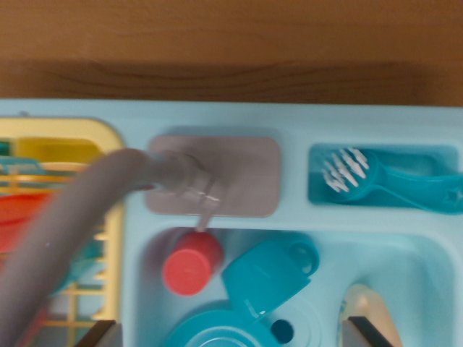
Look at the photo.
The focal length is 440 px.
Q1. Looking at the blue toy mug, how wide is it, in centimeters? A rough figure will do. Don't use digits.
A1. Four centimetres.

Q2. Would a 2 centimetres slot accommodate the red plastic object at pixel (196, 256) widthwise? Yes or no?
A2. No.

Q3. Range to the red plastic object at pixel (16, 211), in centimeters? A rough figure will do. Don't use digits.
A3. Twenty-seven centimetres.

